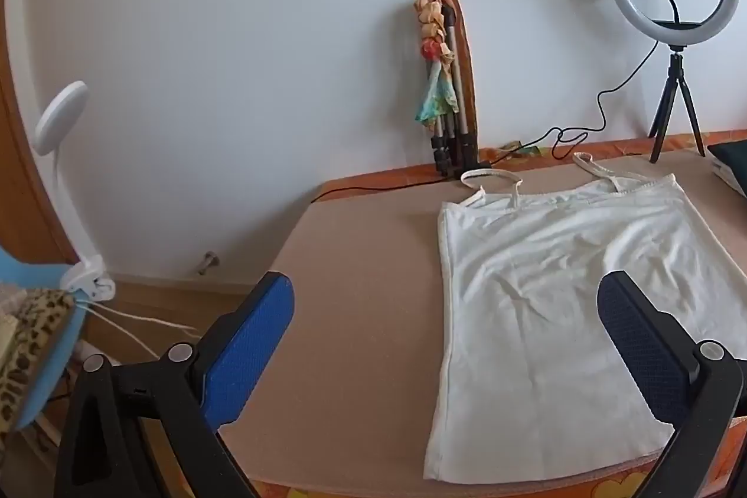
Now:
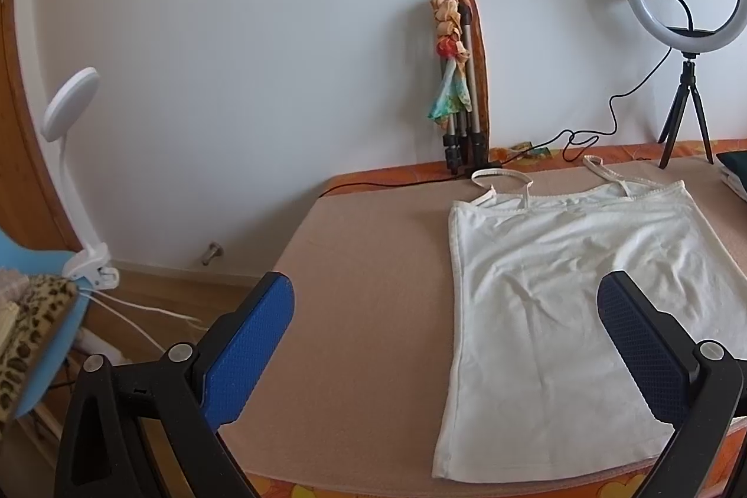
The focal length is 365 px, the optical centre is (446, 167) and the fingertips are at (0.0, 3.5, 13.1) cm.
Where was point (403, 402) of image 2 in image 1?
[394, 403]
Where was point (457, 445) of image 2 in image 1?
[448, 446]
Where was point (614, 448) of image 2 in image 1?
[608, 444]
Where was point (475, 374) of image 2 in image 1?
[465, 374]
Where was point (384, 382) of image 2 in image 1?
[376, 383]
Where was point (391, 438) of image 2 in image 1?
[383, 440]
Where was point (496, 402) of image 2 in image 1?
[487, 401]
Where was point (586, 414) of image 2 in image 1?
[579, 410]
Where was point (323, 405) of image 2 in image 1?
[316, 407]
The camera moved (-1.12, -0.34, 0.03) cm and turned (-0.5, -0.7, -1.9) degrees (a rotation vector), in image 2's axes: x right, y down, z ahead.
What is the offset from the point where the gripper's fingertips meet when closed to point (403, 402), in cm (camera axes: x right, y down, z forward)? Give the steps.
Match in image 1: (394, 403)
Lens distortion: too large to triangulate
Estimated depth ≈ 27.9 cm
Right of the camera ≈ -3.9 cm
Down from the camera ≈ 21.3 cm
Offset = (right, down, depth) - fingertips = (-3.9, 21.3, 27.9) - (0.0, 3.5, 13.1) = (-3.9, 17.8, 14.8) cm
Between the fingers? no
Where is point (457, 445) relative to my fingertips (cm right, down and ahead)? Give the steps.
Match in image 1: (448, 446)
Lens distortion: too large to triangulate
Estimated depth ≈ 23.0 cm
Right of the camera ≈ 0.9 cm
Down from the camera ≈ 22.4 cm
Offset = (right, down, depth) - fingertips = (0.9, 22.4, 23.0) - (0.0, 3.5, 13.1) = (0.9, 18.9, 9.9) cm
Between the fingers? no
